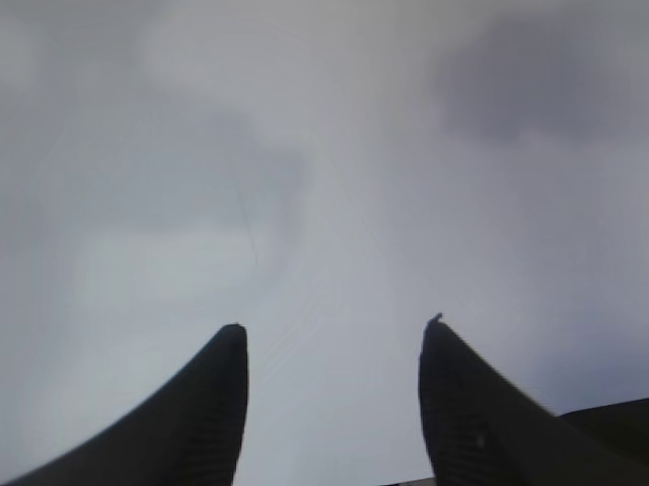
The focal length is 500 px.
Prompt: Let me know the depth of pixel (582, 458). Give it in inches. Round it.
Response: Somewhere near 3 in.

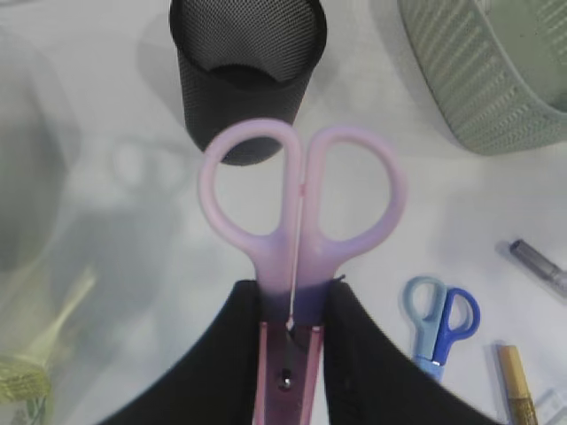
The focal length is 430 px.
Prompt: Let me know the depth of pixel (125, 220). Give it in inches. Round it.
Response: Somewhere near 11 in.

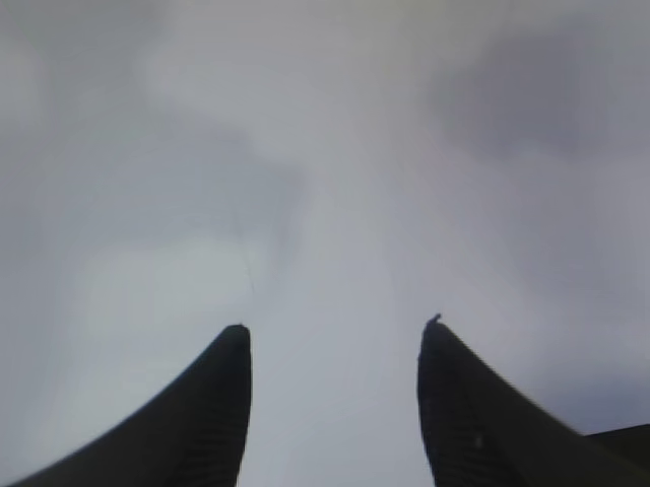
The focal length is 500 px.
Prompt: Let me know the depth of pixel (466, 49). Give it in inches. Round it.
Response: Somewhere near 11 in.

